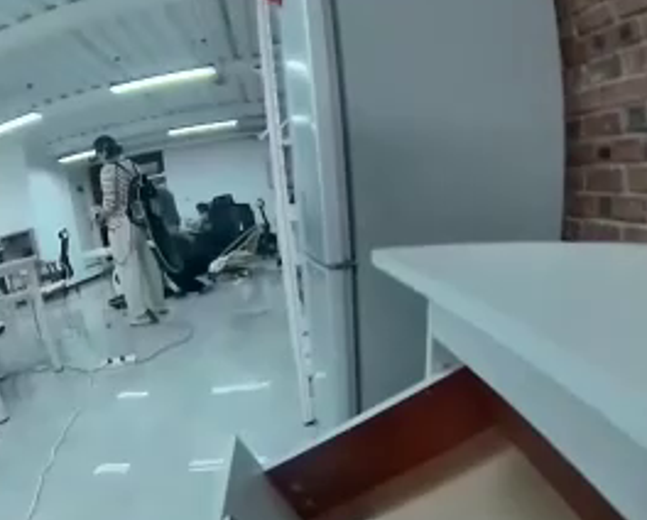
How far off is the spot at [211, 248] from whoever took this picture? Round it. around 400 centimetres
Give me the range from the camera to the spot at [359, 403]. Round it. around 75 centimetres
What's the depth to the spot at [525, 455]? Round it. around 33 centimetres
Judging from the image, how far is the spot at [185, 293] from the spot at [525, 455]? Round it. around 400 centimetres
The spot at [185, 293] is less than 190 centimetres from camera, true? no
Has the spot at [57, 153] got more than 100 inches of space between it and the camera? yes
